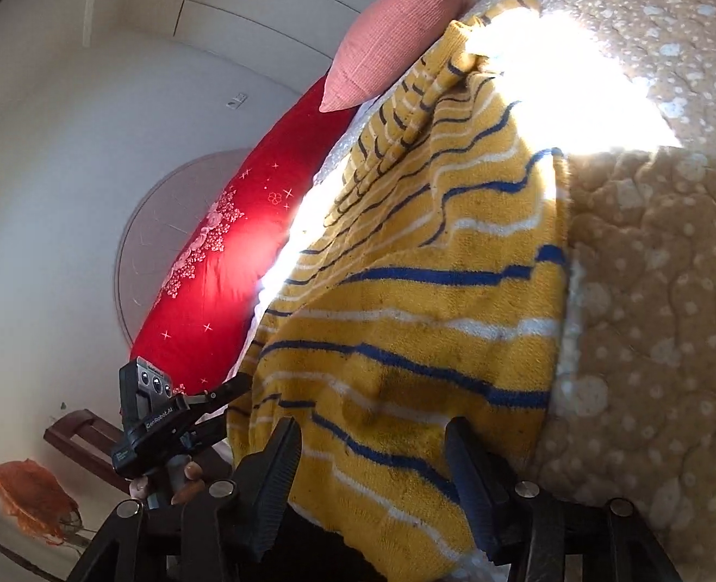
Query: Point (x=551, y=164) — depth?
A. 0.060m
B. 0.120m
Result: B. 0.120m
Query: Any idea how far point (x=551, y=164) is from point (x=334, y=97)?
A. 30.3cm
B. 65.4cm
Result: B. 65.4cm
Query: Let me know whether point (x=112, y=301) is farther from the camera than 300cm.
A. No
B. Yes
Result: A. No
